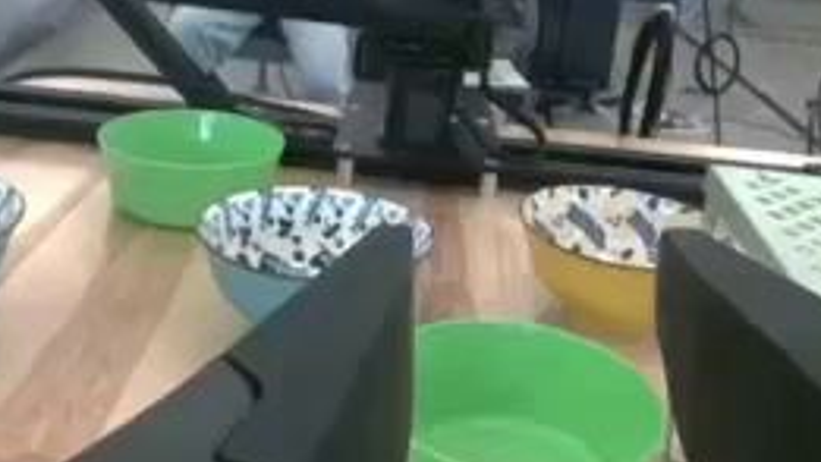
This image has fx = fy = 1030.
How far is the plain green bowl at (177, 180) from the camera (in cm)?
62.3
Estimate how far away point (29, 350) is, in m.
0.479
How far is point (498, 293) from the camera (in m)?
0.599
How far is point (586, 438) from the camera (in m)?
0.441
